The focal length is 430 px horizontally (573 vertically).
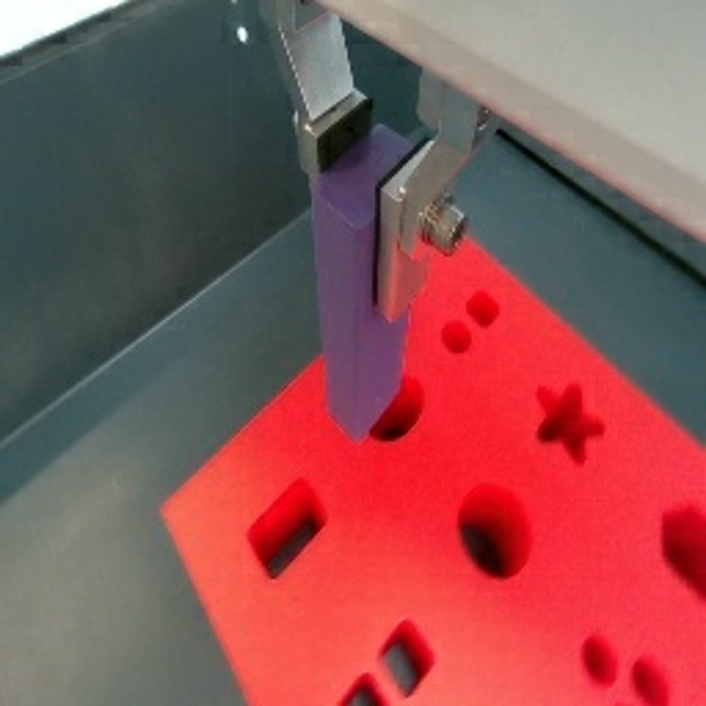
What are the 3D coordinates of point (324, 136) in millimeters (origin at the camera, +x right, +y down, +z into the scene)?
(-6, -46, 123)

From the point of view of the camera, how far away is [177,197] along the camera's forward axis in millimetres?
308

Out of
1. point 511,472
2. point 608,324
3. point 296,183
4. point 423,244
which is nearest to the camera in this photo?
point 423,244

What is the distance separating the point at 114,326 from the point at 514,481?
27.8cm

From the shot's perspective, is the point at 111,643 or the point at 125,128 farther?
the point at 125,128

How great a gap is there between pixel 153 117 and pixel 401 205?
9.30 inches

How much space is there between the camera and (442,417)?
9.24 inches

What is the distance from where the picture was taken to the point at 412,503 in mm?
215

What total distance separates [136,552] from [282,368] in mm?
127

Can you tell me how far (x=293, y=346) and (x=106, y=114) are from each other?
16.3 cm

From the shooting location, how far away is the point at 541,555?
0.20 m

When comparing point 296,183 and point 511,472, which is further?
point 296,183

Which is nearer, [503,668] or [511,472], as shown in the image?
[503,668]

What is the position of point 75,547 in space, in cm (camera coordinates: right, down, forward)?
(-16.3, 8.9, 25.8)

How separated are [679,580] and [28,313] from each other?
14.89 inches

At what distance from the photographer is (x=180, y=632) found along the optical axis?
0.24m

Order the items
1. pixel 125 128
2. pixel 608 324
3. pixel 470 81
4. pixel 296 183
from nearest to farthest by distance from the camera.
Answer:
pixel 470 81 → pixel 125 128 → pixel 608 324 → pixel 296 183

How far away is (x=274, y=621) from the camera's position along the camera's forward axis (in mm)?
193

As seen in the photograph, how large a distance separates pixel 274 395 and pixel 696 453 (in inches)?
9.68

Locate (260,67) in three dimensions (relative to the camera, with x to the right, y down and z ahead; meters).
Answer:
(-0.062, -0.157, 0.313)

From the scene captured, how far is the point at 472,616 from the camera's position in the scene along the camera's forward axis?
0.19 meters

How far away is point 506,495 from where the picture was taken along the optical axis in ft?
0.72

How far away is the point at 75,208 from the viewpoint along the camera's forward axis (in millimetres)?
271
